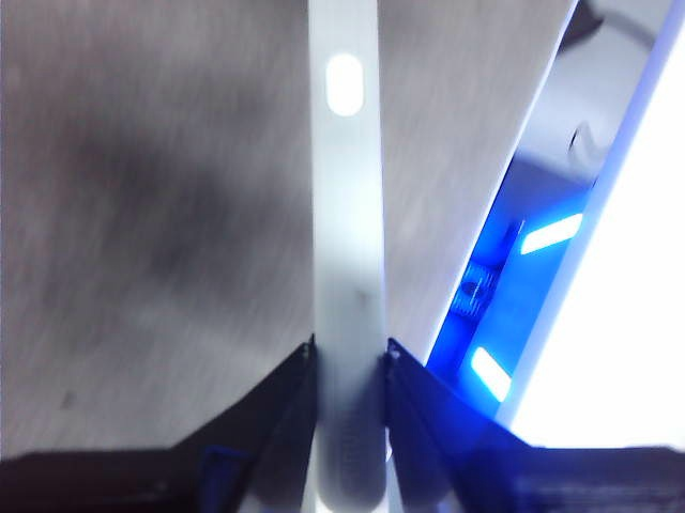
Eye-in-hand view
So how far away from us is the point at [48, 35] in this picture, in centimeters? about 23.7 centimeters
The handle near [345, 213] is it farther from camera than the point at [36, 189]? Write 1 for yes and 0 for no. 0
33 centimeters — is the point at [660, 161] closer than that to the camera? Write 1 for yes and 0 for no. 1
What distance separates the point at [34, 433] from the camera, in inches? about 9.3 inches
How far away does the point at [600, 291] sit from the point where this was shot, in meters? about 0.229 meters
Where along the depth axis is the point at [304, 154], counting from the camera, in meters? about 0.237 meters
